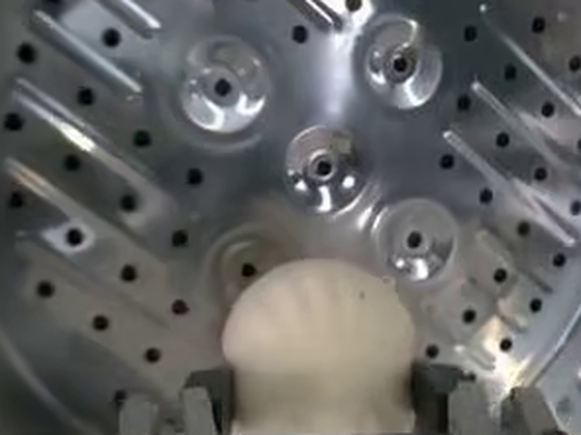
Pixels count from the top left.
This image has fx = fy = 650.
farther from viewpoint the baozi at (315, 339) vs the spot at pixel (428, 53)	the spot at pixel (428, 53)
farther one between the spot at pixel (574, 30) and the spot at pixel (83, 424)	the spot at pixel (574, 30)
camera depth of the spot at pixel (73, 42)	23.8 cm
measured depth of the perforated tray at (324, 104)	25.9 cm
